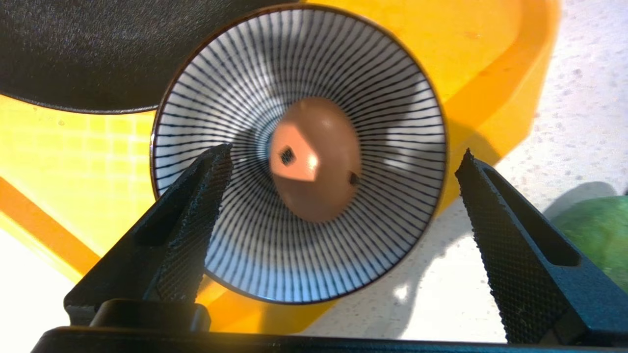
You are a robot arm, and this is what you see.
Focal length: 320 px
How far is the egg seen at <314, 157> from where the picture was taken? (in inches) 5.5 in
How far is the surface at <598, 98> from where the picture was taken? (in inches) 8.1 in
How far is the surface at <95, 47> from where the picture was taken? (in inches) 5.7 in
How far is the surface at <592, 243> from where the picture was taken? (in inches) 7.3 in
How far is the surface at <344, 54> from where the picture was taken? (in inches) 5.0 in
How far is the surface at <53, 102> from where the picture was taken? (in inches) 5.5 in
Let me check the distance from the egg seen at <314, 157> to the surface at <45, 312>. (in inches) 7.2 in
